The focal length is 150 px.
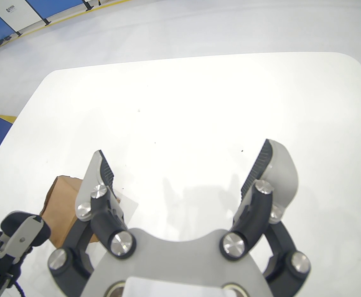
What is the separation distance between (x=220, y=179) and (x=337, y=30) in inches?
71.08

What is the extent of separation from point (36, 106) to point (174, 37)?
1568 millimetres

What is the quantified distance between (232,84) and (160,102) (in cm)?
16.7

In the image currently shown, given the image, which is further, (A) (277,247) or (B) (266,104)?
(B) (266,104)

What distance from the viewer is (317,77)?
28.5cm

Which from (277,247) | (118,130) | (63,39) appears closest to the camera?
(277,247)

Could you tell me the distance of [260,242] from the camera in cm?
21.4

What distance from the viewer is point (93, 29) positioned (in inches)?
86.42

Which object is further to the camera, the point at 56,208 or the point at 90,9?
the point at 90,9

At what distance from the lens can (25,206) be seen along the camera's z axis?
338 millimetres

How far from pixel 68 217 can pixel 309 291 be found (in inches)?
13.37

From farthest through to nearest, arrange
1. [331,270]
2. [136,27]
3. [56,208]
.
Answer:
1. [136,27]
2. [56,208]
3. [331,270]

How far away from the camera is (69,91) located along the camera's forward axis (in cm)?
48.0

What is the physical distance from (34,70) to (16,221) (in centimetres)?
325.9

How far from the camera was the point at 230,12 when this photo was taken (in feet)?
4.904

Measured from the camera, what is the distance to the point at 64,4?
270.1 centimetres

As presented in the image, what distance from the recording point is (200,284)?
0.048 metres

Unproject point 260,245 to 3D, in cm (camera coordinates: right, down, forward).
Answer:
(11.2, 13.6, 21.3)

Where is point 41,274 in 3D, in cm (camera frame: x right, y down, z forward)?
(-27.0, 24.9, 26.4)

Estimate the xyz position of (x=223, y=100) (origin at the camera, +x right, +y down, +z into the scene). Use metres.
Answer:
(0.093, -0.100, 0.318)

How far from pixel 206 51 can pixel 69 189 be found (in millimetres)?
1540

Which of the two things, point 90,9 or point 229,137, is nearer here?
point 229,137

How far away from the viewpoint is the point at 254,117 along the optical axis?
28.8cm
